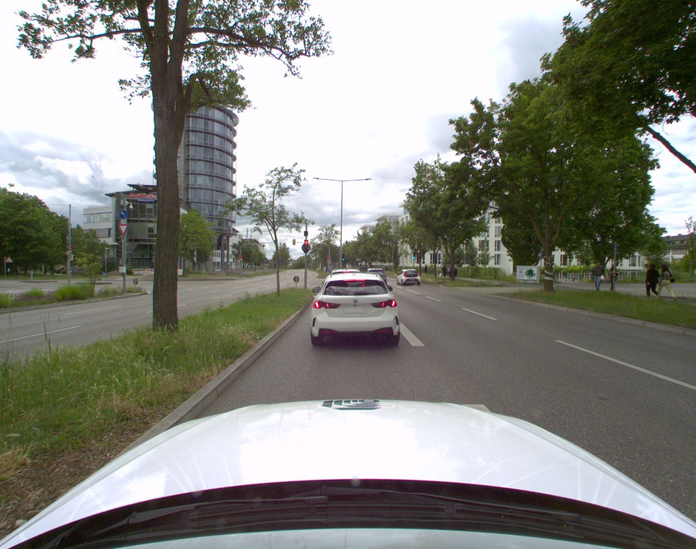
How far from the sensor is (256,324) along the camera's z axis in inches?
314

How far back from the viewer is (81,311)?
13.9m

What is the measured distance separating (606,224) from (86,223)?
315ft

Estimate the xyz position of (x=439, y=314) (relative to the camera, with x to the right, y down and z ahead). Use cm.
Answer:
(300, 130, 1155)

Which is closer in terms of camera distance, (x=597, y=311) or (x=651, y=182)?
(x=597, y=311)

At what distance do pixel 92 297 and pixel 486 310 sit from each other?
20670 millimetres

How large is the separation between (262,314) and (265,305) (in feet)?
9.36

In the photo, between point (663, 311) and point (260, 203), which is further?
point (260, 203)

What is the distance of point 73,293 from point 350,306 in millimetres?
18110

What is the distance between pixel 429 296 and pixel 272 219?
922cm

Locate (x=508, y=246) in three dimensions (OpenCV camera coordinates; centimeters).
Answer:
(1507, -267, 3283)

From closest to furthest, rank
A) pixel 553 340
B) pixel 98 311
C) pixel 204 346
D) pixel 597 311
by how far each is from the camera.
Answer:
pixel 204 346 < pixel 553 340 < pixel 597 311 < pixel 98 311

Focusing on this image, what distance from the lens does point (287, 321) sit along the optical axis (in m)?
9.35

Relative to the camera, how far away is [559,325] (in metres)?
9.08

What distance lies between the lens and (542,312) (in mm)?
11721

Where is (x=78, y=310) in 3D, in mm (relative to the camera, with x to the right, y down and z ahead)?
(-11180, 1477, 14422)

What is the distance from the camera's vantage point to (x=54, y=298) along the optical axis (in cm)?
1653

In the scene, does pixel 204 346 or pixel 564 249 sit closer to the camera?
pixel 204 346

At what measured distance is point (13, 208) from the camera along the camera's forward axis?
47.7 metres

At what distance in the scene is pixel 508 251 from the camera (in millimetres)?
33484

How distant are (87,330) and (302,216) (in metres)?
9.28

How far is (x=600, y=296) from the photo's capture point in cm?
1471

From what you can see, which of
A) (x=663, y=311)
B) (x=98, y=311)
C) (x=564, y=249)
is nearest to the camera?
(x=663, y=311)
